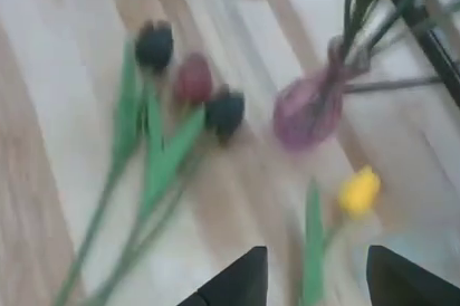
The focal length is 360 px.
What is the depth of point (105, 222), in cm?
26.6
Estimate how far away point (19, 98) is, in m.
0.278
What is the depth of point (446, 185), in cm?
42.9
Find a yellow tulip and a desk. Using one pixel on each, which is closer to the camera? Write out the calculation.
Yellow tulip: at (358, 190), depth: about 33.5 cm
Desk: at (2, 195), depth: about 24.7 cm
Comparison: 24.7 < 33.5
Closer: desk
